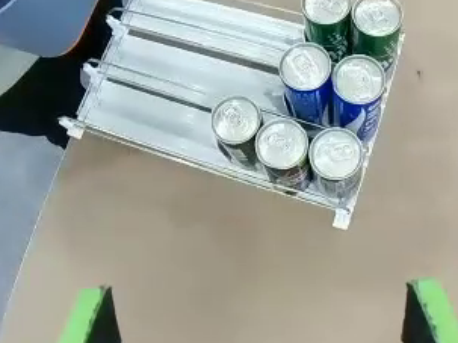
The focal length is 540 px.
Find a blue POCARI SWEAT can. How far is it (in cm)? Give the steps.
Position in the image: (306, 62)
Opposite edges: (285, 85), (330, 83)
Apparent span = √((330 − 285)² + (85 − 83)²) = 45 px
Physical span ≈ 4.4 cm
Distance from the camera = focal length × physical span / apparent span = 540 × 4.4 / 45 = 52.8 cm
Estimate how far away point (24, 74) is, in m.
0.764
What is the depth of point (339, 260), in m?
0.603
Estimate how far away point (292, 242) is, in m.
0.617
